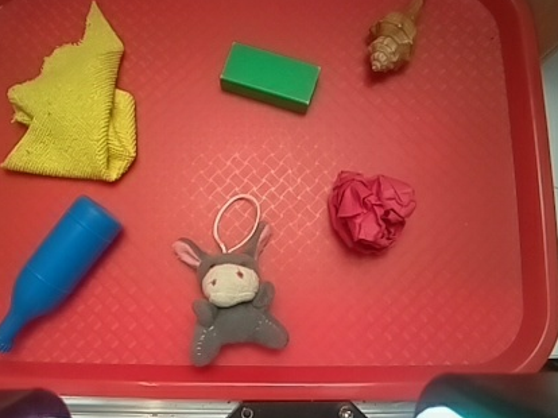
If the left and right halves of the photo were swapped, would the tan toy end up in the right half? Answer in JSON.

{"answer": "no"}

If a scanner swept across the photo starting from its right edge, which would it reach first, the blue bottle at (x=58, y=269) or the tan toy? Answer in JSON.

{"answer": "the tan toy"}

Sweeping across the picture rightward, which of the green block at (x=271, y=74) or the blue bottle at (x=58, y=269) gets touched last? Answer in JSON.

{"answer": "the green block"}

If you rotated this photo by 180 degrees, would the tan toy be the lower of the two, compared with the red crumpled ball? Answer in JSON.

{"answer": "yes"}

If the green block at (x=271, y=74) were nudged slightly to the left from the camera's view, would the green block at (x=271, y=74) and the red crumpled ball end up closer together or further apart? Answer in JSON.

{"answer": "further apart"}

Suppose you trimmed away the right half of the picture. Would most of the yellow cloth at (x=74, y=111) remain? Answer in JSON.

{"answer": "yes"}

